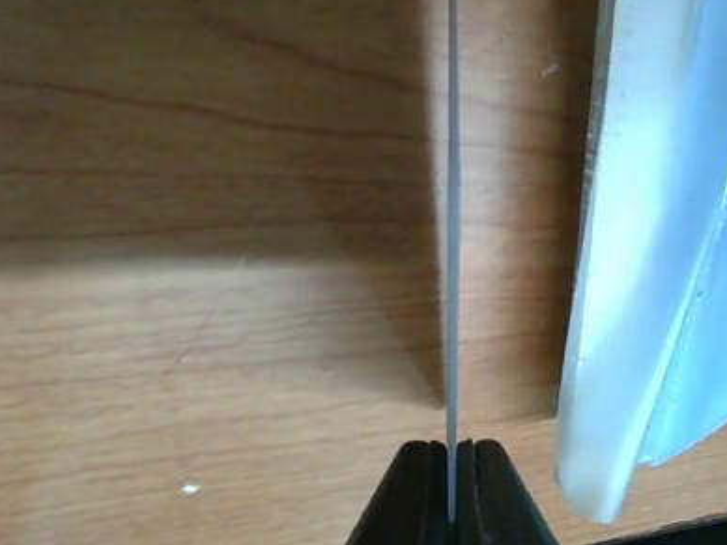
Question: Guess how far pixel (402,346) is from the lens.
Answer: 5.2 in

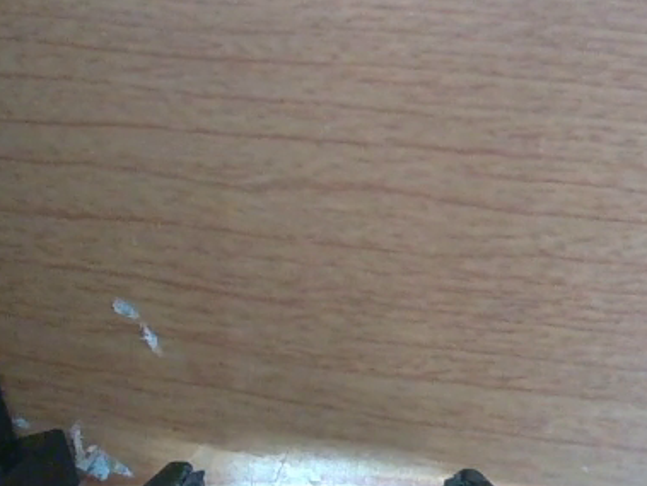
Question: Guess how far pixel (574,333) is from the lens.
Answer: 3.9 in

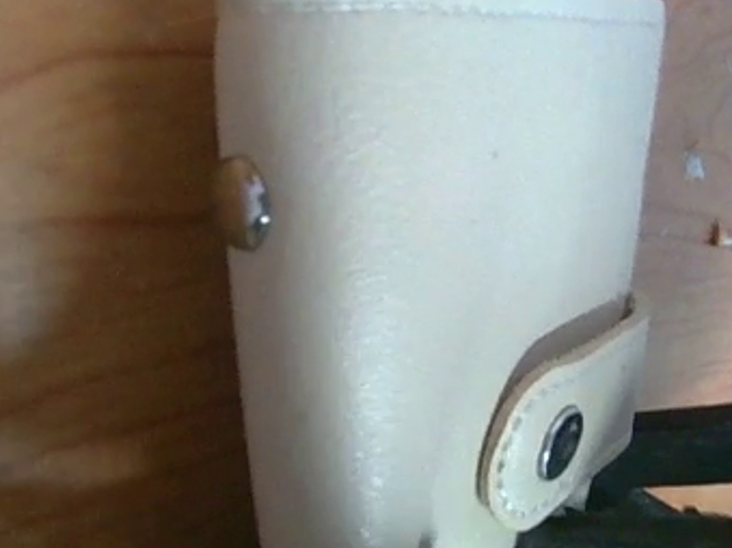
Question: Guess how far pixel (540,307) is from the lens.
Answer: 3.8 in

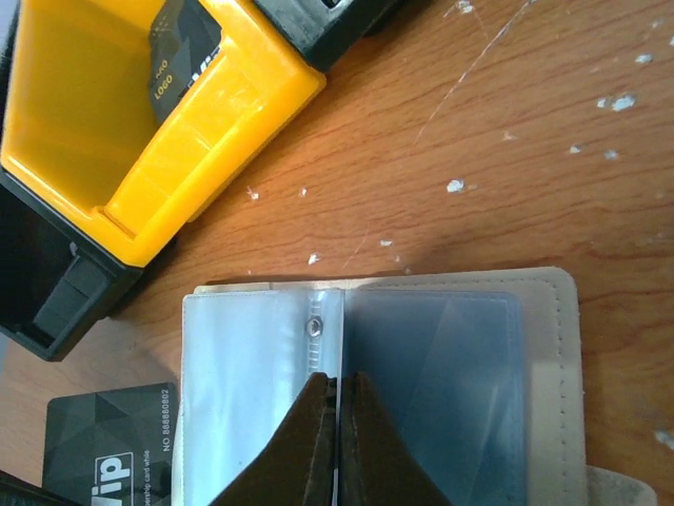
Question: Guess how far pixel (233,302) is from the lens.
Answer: 5.9 in

